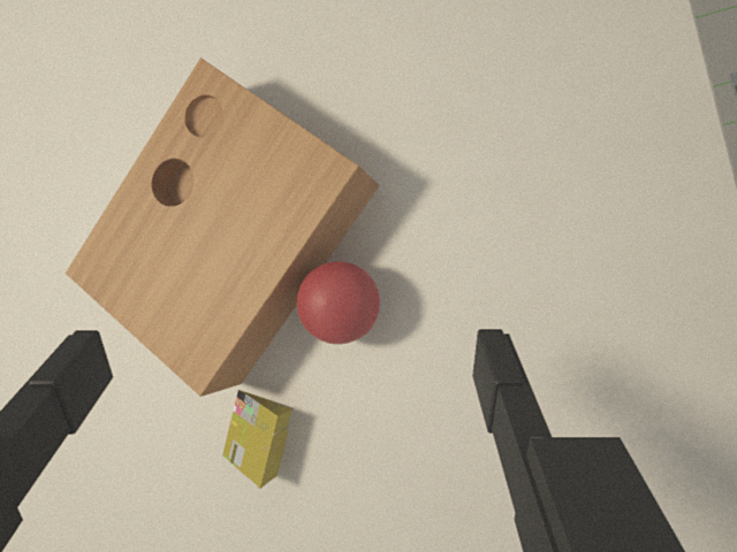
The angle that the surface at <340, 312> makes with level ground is 24 degrees.
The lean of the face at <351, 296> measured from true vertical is 53 degrees.
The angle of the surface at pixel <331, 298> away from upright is 80 degrees.
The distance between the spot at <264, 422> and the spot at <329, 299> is 10 cm.
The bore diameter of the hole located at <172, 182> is 3 cm.
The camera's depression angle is 75 degrees.
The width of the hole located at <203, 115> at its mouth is 3 cm.
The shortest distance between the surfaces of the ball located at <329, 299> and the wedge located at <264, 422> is 6 cm.
